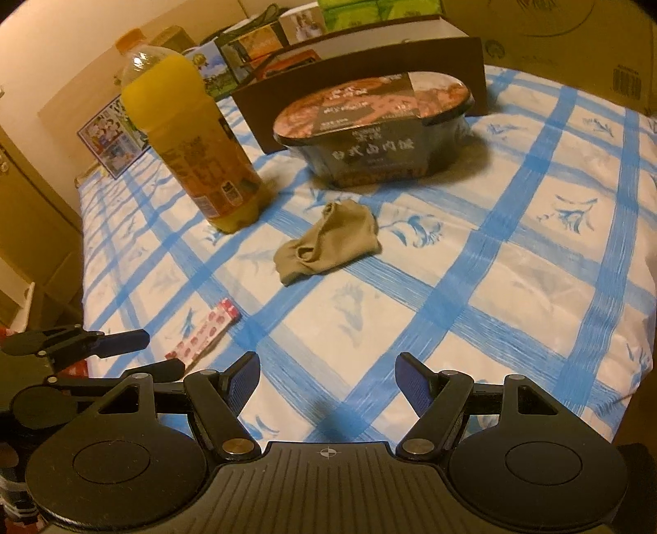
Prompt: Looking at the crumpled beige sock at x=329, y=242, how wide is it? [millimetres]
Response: Something like 47 mm.

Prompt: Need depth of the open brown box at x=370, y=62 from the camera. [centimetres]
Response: I'd estimate 29.8 cm.

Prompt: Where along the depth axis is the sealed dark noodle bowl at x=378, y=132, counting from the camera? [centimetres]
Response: Its depth is about 24.8 cm.

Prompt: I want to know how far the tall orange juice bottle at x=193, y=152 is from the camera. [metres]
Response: The tall orange juice bottle at x=193, y=152 sits about 0.274 m away.

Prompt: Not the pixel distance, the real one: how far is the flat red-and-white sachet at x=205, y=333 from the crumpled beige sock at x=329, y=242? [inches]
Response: About 5.7 in, straight-line.

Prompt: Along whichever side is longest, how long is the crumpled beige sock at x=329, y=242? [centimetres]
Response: Best guess, 10.0 cm.

